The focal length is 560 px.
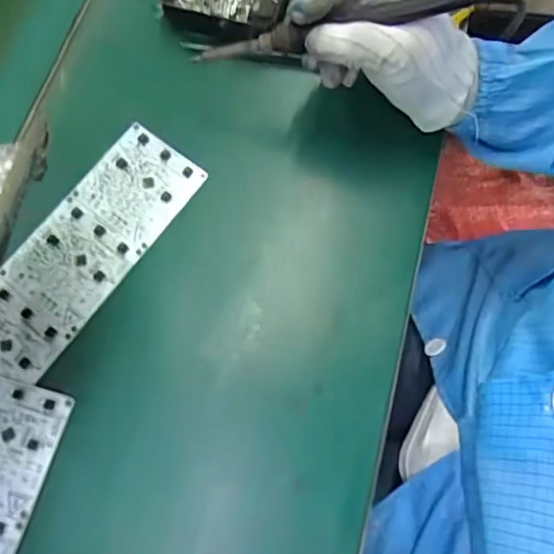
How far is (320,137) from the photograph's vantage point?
0.440 metres

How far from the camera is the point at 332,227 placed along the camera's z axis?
1.630 ft

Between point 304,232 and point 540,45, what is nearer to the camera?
point 540,45

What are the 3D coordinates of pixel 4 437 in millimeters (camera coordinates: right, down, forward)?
(-166, 96, 341)

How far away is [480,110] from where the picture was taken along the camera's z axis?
1.205 feet

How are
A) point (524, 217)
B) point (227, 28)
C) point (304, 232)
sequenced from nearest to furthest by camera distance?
1. point (227, 28)
2. point (304, 232)
3. point (524, 217)

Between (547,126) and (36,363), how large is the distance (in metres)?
0.376

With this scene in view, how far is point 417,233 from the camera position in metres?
0.473

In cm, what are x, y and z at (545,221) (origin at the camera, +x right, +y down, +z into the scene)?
(46.2, -9.8, 97.1)

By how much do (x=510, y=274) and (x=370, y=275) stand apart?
0.121 metres

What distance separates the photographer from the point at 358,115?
409mm

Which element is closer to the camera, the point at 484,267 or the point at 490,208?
the point at 484,267

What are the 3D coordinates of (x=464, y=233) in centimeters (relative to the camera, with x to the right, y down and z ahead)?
(33.3, -8.0, 100.1)

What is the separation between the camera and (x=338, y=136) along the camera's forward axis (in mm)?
432

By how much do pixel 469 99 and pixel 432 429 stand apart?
246mm

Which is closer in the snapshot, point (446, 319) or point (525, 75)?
point (525, 75)

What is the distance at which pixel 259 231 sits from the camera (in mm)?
512

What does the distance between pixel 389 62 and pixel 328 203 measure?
17.9cm

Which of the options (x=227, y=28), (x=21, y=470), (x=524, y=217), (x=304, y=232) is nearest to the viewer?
(x=21, y=470)

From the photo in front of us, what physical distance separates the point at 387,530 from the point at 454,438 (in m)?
0.105

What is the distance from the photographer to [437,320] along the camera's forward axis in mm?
530

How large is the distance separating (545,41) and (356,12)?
0.464ft

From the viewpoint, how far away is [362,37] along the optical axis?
0.313 meters
